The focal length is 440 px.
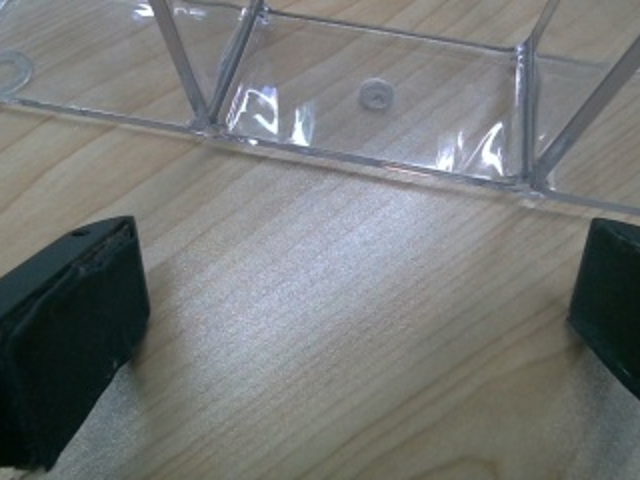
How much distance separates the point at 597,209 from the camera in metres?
0.105

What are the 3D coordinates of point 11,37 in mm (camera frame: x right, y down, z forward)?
(-90, -59, 128)

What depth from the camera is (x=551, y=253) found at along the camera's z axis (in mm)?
101

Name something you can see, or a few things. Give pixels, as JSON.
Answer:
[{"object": "clear divided organizer box", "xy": [379, 111]}]

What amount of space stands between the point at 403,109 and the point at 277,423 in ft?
0.276

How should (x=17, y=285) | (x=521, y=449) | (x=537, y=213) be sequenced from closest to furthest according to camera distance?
1. (x=17, y=285)
2. (x=521, y=449)
3. (x=537, y=213)

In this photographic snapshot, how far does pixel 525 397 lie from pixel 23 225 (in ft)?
0.393

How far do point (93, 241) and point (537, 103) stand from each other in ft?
0.374

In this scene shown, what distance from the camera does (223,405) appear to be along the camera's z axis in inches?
3.49

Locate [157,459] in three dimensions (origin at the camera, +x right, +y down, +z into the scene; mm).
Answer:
(-32, 43, 85)

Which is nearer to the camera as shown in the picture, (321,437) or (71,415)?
(71,415)

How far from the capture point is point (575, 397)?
88 millimetres

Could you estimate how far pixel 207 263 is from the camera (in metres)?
0.100

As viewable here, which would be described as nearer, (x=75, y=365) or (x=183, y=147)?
(x=75, y=365)

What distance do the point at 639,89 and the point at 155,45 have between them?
13.9 cm

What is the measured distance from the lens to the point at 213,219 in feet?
0.343

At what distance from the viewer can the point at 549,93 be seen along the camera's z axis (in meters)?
0.119

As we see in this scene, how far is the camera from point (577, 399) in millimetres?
88
